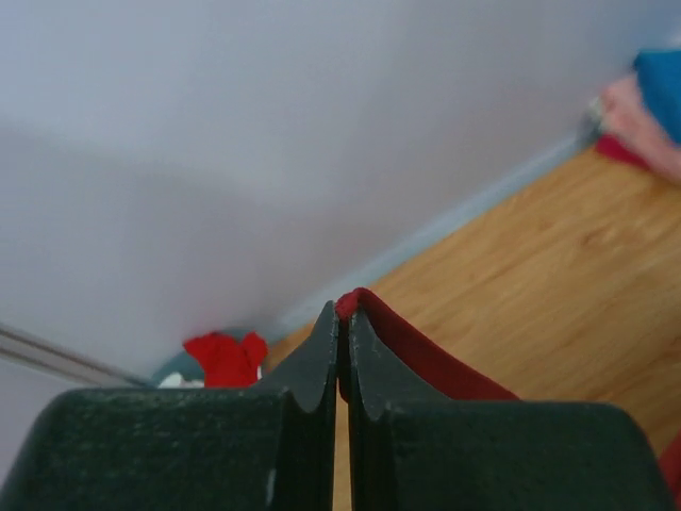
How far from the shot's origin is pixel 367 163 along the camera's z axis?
0.60 m

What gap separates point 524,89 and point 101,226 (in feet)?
2.01

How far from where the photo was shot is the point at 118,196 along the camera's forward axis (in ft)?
1.59

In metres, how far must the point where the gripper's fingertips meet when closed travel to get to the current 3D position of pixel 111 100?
0.40

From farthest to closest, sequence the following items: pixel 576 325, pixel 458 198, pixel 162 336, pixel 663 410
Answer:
pixel 458 198 → pixel 162 336 → pixel 576 325 → pixel 663 410

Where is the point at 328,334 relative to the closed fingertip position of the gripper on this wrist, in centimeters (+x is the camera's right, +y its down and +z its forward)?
(-0.4, 0.0, -3.9)

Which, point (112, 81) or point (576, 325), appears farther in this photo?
point (576, 325)

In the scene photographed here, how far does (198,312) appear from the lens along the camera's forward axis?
671mm

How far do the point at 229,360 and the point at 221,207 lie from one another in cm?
25.5

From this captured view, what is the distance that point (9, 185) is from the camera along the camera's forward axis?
0.43 metres

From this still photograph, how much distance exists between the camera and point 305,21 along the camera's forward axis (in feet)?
1.42

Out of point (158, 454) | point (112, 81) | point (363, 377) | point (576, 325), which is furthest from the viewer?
point (576, 325)

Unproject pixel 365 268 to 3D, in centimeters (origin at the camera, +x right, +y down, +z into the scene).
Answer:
(3.2, 1.9, 75.1)

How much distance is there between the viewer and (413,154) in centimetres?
62.0

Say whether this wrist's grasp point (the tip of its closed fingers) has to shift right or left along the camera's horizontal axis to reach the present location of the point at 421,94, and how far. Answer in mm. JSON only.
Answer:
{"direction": "right", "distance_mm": 100}

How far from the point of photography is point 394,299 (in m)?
0.71

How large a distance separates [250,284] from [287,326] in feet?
0.42

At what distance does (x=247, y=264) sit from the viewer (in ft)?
2.10

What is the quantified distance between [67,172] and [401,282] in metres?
0.50

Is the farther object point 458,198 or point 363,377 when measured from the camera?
point 458,198

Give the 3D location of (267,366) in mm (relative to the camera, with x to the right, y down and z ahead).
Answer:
(-139, 188, 722)

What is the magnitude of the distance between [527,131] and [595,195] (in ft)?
0.50

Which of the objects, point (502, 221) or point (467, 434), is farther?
point (502, 221)

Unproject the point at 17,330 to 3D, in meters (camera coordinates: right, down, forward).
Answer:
(-0.447, 0.097, 0.555)

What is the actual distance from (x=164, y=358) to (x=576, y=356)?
2.131ft

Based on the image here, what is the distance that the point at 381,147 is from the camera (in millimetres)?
586

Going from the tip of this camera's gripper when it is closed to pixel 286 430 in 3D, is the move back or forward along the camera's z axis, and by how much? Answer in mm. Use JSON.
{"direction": "back", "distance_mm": 112}
